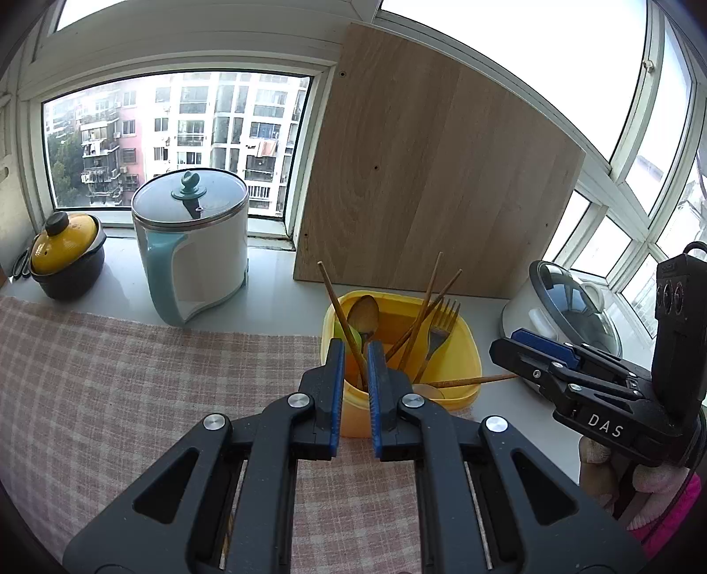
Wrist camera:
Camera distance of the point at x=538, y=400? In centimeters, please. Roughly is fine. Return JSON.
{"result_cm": 38}
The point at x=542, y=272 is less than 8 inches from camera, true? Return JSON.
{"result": false}
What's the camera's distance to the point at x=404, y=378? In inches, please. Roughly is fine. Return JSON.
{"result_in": 4}
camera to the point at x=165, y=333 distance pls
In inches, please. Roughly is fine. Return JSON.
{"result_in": 12}
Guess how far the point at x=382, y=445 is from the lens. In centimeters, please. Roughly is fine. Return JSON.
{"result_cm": 7}
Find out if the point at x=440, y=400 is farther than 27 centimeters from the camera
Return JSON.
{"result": false}
